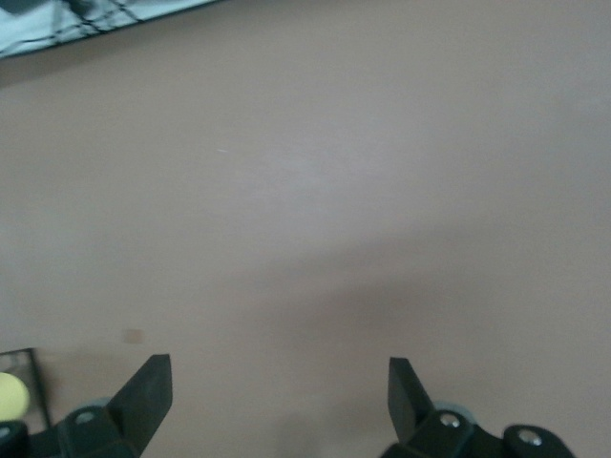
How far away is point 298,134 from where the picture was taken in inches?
21.47

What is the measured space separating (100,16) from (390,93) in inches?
17.10

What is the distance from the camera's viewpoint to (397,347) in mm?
562

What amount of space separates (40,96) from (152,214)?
0.248 meters

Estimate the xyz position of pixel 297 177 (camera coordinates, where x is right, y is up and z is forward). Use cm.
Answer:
(-1.6, 7.8, 55.0)

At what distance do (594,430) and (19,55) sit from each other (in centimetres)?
104.1

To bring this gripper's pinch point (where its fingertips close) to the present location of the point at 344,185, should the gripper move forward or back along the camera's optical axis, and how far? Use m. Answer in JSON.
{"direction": "forward", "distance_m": 0.384}

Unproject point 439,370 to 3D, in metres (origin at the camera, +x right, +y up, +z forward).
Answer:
(0.201, -0.214, 0.561)

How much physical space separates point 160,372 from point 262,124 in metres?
0.459

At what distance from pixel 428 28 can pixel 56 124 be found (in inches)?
22.59

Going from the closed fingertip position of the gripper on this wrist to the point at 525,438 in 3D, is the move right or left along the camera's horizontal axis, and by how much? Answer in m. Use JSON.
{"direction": "right", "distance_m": 0.067}

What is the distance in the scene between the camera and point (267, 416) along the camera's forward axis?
581 mm

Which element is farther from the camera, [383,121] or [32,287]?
[32,287]

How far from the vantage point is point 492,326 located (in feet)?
1.810

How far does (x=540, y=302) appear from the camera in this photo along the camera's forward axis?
545 mm

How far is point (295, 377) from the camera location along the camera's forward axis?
574 mm

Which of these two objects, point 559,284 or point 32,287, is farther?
point 32,287

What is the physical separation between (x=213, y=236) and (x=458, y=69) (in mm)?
435

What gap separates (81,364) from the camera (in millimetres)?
590

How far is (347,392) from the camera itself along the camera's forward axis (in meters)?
0.572

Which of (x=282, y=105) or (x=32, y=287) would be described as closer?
(x=282, y=105)

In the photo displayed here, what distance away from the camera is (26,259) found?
1.907ft

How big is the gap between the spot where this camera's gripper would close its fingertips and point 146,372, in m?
0.058

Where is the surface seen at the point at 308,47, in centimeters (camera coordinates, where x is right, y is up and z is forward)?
(0.1, 26.7, 53.5)

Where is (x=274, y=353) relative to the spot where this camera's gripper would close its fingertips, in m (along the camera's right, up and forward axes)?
(-0.041, -0.131, 0.409)
